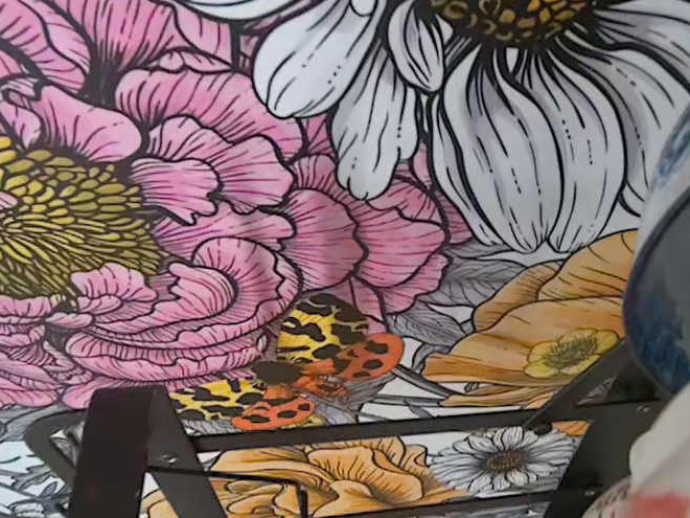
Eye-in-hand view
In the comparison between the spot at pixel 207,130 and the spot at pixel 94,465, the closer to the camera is the spot at pixel 94,465.
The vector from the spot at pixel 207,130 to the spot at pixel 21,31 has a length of 0.060 metres.
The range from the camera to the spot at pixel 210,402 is 0.458 metres.
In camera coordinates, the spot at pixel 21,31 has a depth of 0.258 metres.
